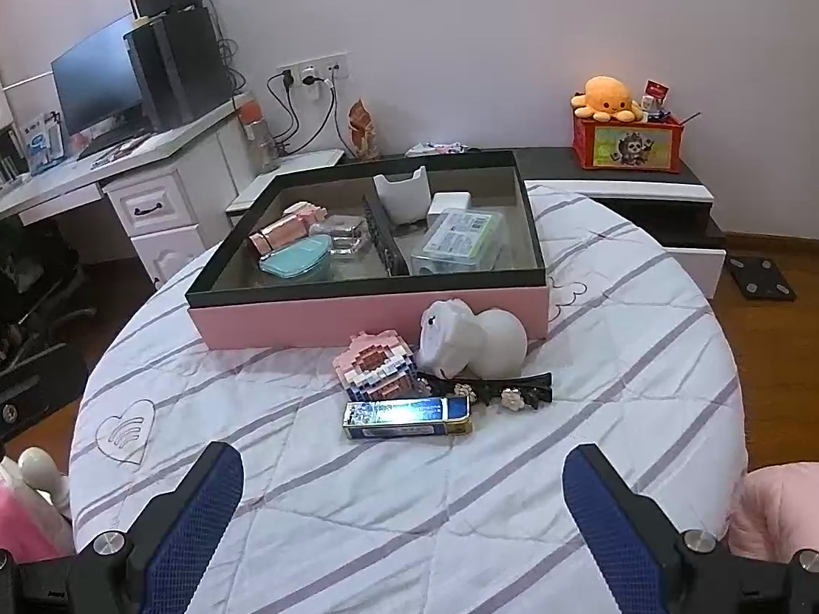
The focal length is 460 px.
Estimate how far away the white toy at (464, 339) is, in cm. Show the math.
Real size ≈ 6.9 cm
Edge pixels: (421, 335), (526, 347)
Apparent size = √((526 − 421)² + (347 − 335)²) = 106 px
Distance from the camera = focal length × real size ÷ apparent size = 460 × 6.9 ÷ 106 = 29.9 cm
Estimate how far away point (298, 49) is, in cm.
131.0
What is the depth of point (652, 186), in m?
1.12
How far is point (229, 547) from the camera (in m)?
0.23
